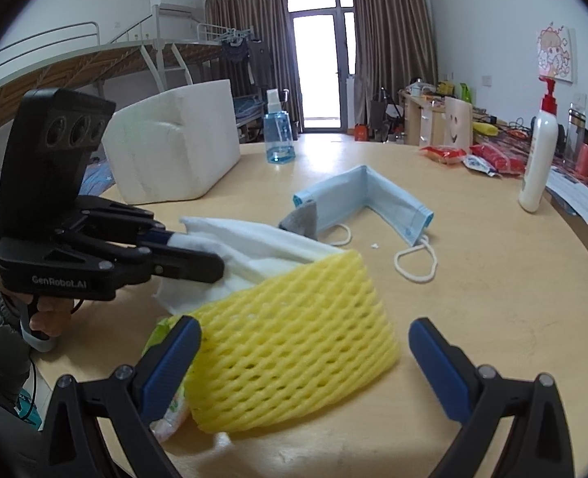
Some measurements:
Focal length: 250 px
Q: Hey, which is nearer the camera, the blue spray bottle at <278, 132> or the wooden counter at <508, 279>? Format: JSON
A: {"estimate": "wooden counter"}
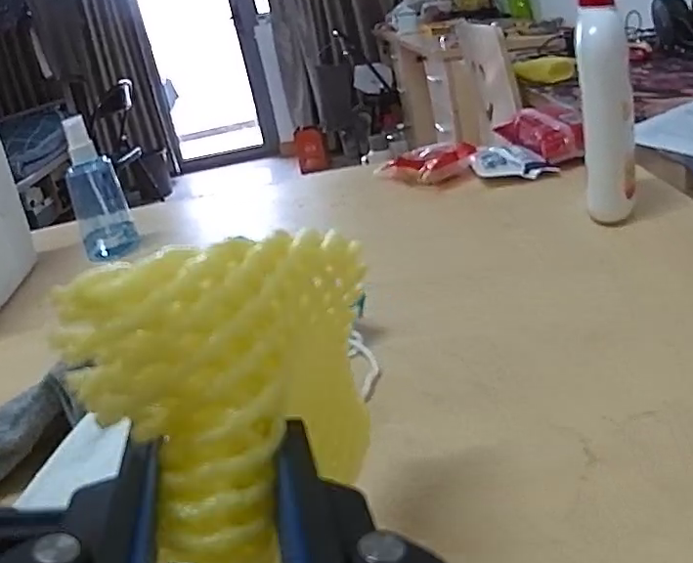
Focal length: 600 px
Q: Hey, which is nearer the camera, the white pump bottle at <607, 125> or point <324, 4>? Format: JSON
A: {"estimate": "white pump bottle at <607, 125>"}
